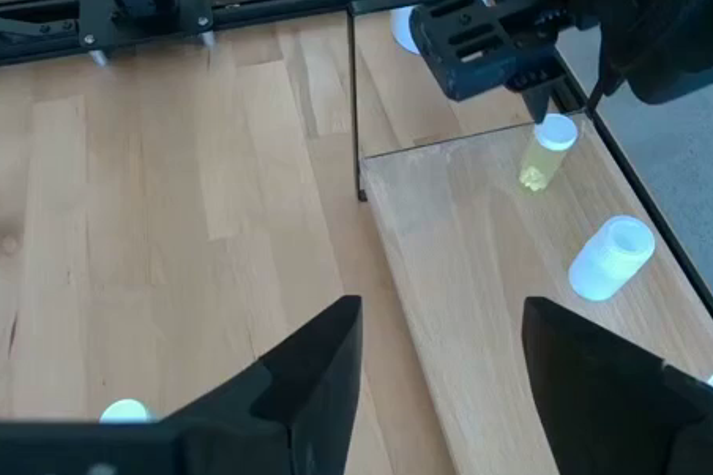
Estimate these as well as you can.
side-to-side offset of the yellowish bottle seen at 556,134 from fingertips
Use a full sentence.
Taken left-right from the claw, the yellowish bottle seen at 556,134 is located 97 millimeters to the right.

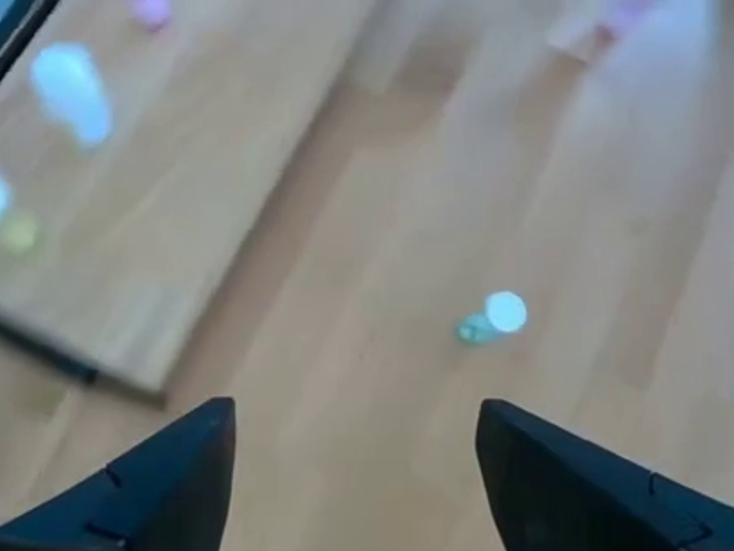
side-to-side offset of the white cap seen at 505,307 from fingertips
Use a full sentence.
Taken left-right from the claw, the white cap seen at 505,307 is located 120 millimeters to the right.

